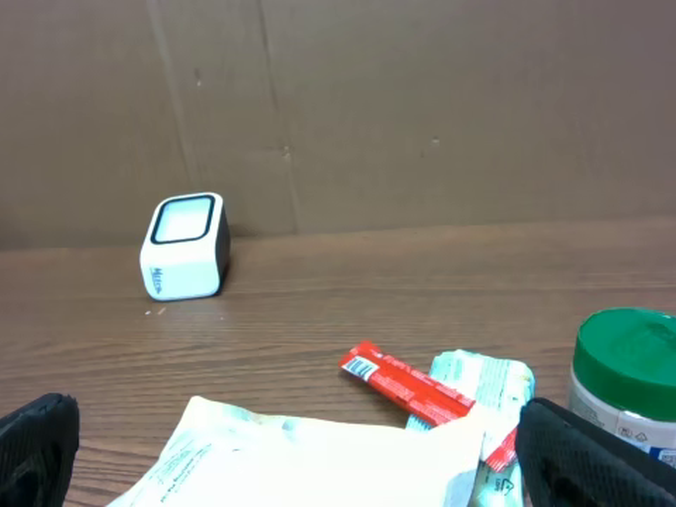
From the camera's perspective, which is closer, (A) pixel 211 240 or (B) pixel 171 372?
(B) pixel 171 372

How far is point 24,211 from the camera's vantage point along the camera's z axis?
72.5cm

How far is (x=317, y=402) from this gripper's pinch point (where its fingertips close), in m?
0.272

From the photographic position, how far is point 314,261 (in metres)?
0.575

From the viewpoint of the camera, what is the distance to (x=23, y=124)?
654 millimetres

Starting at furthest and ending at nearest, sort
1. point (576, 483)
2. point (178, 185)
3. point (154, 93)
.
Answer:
point (178, 185) > point (154, 93) > point (576, 483)

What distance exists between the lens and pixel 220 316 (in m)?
0.483

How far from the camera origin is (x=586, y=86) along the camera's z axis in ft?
1.748

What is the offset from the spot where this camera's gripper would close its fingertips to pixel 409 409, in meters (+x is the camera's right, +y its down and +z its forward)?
(0.055, 0.070, 0.216)

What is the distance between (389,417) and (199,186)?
454 millimetres

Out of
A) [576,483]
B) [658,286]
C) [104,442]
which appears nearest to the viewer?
[576,483]

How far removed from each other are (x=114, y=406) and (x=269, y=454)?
18.0cm

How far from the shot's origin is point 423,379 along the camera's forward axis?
32.5 centimetres

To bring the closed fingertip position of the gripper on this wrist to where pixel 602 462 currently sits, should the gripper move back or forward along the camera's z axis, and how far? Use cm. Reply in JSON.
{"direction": "back", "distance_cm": 2.2}

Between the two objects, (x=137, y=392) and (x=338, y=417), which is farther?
(x=137, y=392)

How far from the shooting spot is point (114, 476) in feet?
1.002

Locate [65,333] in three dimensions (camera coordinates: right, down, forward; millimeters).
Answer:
(-304, 89, 483)

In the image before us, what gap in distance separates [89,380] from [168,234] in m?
0.190

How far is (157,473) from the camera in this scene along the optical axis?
26.5 centimetres

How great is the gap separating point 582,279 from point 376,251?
0.734 ft

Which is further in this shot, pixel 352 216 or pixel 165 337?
pixel 352 216

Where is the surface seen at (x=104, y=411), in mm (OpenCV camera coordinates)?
(-195, 133, 366)

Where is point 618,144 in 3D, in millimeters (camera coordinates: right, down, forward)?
(325, -127, 555)

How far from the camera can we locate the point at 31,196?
710 millimetres

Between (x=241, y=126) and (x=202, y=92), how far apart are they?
0.068 m

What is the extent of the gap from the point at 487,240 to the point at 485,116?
0.149m

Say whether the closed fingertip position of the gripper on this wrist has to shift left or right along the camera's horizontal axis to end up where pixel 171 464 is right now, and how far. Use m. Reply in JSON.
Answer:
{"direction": "left", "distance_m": 0.094}
